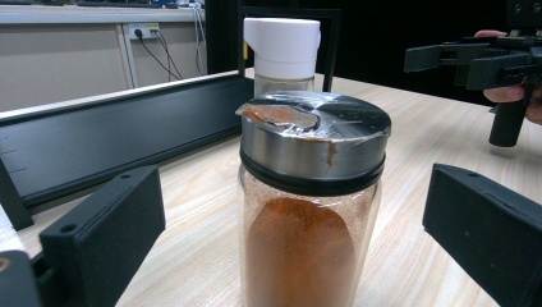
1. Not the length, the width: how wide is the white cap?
57mm.
